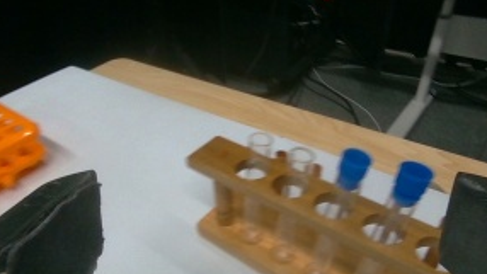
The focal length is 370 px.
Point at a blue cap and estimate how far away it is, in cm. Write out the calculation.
Location: (414, 176)
Edges: (405, 204), (419, 164)
Size in the image = sqrt((419 - 405)**2 + (204 - 164)**2) = 42 px
Physical size ~ 2.1 cm
Distance = focal length * physical size / size in the image = 370 * 2.1 / 42 = 18.5 cm
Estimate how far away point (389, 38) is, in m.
1.987
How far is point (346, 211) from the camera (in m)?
0.212
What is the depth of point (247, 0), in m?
1.455
